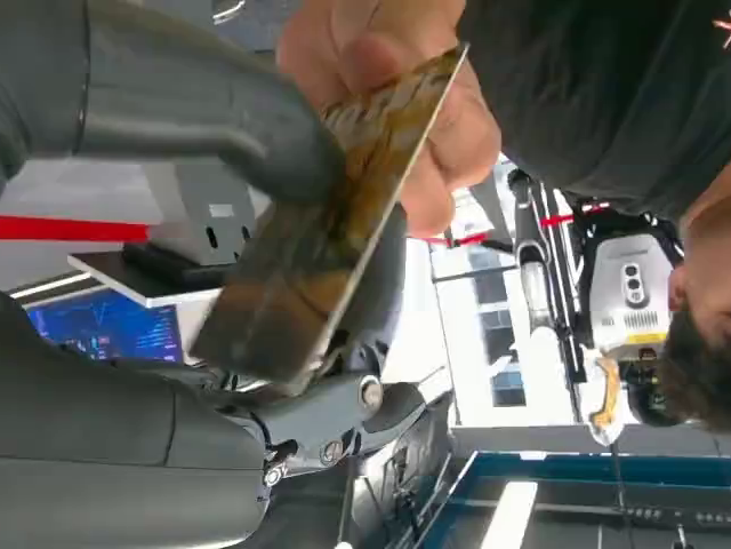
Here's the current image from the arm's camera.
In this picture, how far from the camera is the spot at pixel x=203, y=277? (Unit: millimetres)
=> 1016
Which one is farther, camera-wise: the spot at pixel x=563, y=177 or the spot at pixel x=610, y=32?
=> spot at pixel x=563, y=177
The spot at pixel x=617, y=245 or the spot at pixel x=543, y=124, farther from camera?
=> spot at pixel x=617, y=245
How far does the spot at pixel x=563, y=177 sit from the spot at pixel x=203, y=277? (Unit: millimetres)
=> 709
